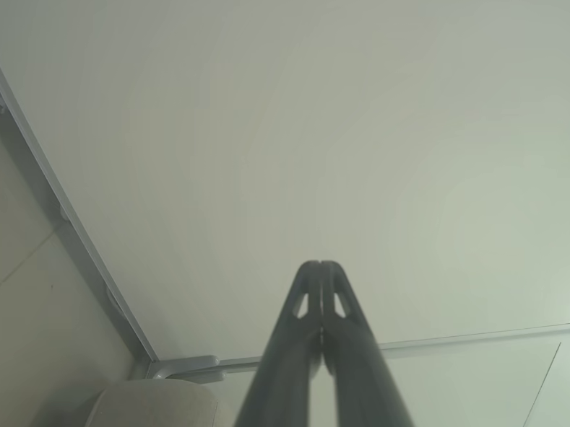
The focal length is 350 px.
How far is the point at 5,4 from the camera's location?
0.561 m

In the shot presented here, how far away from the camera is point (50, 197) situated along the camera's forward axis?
2.370 ft

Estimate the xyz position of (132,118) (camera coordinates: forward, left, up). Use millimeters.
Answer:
(642, 255, 160)

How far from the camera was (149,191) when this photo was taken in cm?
71.0

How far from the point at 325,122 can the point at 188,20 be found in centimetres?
26.0

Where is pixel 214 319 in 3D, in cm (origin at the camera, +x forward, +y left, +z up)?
(88.7, 17.3, -26.8)

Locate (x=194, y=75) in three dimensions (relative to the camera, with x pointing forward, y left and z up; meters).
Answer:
(0.604, 0.142, 0.221)

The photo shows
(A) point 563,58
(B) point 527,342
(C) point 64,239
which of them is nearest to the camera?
(A) point 563,58

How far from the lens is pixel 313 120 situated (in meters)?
0.636

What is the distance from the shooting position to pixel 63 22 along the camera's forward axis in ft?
1.876

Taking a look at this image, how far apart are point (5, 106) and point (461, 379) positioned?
4.115ft

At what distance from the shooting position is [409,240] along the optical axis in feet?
2.495

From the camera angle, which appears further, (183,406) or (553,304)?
(553,304)

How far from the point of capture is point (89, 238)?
0.765 metres

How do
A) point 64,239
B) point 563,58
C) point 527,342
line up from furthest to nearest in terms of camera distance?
point 527,342
point 64,239
point 563,58

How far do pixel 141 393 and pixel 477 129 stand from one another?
2.666ft

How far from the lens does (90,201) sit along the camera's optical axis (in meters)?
0.722

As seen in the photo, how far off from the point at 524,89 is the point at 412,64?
0.712 feet

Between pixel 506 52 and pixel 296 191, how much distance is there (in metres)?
0.439

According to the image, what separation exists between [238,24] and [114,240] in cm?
48.9

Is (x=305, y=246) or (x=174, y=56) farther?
(x=305, y=246)

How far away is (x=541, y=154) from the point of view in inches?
25.67
